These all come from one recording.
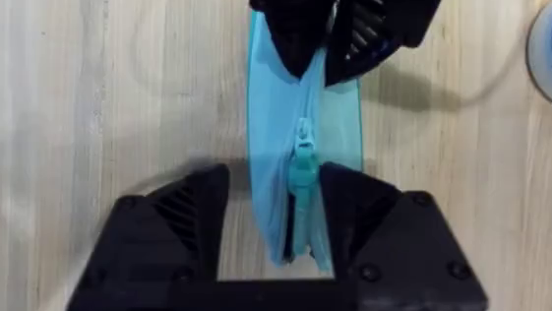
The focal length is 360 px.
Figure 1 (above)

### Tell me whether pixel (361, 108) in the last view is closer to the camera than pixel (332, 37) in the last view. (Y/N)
N

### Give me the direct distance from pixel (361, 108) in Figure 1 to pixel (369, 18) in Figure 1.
136 mm

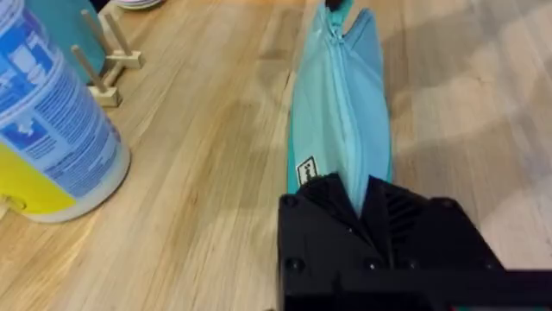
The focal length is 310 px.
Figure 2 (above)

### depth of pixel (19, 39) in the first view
283 mm

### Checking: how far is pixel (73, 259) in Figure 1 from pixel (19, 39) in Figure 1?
183 mm

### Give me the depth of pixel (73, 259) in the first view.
292 mm

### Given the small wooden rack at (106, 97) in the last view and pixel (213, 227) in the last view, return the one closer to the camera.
pixel (213, 227) in the last view

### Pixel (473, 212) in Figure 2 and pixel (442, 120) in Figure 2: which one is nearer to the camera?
pixel (473, 212) in Figure 2

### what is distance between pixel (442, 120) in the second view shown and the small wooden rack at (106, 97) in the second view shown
356 mm

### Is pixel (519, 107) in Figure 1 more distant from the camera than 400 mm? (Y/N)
N

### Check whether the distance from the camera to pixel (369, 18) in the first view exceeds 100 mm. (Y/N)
Y

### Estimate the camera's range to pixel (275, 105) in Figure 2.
344 mm

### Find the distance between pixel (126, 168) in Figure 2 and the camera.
299 mm

